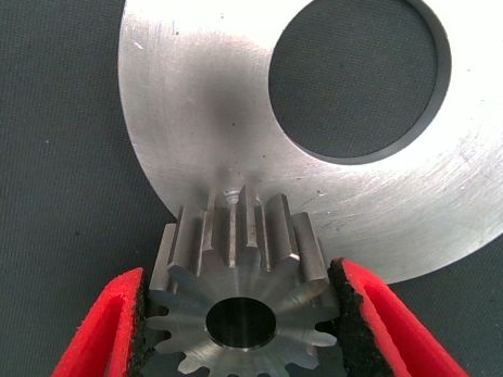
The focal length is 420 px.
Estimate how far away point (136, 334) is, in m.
0.078
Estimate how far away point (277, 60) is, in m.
0.121
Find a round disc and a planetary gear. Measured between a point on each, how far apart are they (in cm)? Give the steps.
Round disc: pixel (209, 51), depth ≈ 11.7 cm
Planetary gear: pixel (241, 305), depth ≈ 9.4 cm
Difference in the image plane ≈ 6.4 cm
Depth difference = 11.7 - 9.4 = 2.3 cm
Distance = √(difference in the image plane² + depth difference²) = √(6.4² + 2.3²) = 6.8 cm
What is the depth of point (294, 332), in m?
0.090
